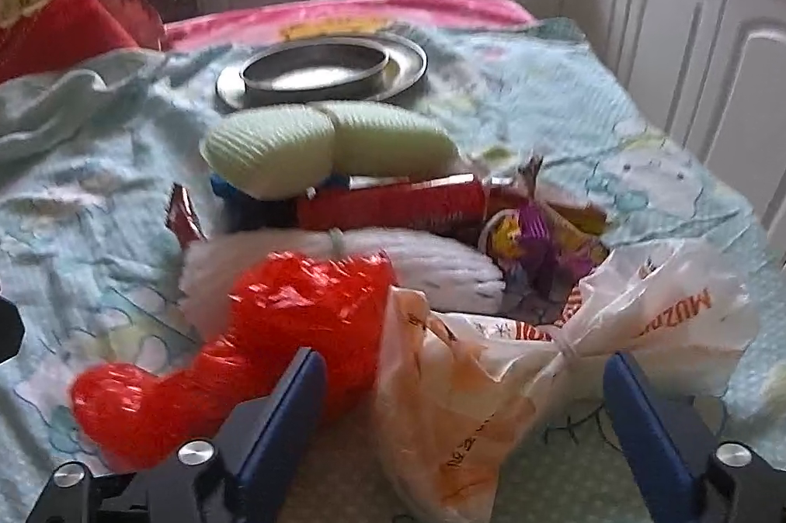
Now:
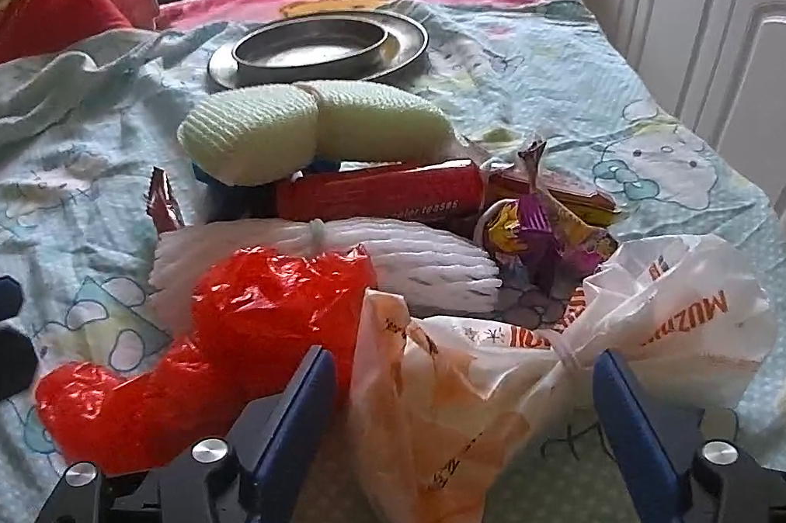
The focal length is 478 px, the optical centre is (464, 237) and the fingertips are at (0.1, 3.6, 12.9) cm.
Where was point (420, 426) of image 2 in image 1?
[438, 410]
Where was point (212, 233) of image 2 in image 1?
[239, 242]
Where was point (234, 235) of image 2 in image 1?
[259, 243]
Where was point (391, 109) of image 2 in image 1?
[401, 129]
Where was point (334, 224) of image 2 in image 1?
[351, 233]
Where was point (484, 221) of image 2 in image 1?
[487, 230]
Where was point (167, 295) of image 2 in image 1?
[194, 301]
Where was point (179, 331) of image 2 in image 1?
[210, 333]
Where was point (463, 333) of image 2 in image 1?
[474, 327]
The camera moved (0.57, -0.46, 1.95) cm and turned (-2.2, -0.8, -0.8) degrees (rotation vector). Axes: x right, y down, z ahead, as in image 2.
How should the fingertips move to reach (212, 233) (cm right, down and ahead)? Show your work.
In image 1: (239, 242)
Lens distortion: too large to triangulate
Estimated depth ≈ 16.1 cm
Right of the camera ≈ -9.5 cm
Down from the camera ≈ -0.2 cm
Offset = (right, down, depth) − fingertips = (-9.5, -0.2, 16.1) − (0.1, 3.6, 12.9) = (-9.6, -3.8, 3.2) cm
Between the fingers? no
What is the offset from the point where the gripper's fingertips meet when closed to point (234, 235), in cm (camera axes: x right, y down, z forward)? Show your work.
In image 1: (259, 243)
Lens distortion: too large to triangulate
Estimated depth ≈ 16.1 cm
Right of the camera ≈ -8.5 cm
Down from the camera ≈ -0.1 cm
Offset = (right, down, depth) − fingertips = (-8.5, -0.1, 16.1) − (0.1, 3.6, 12.9) = (-8.6, -3.7, 3.2) cm
Between the fingers? no
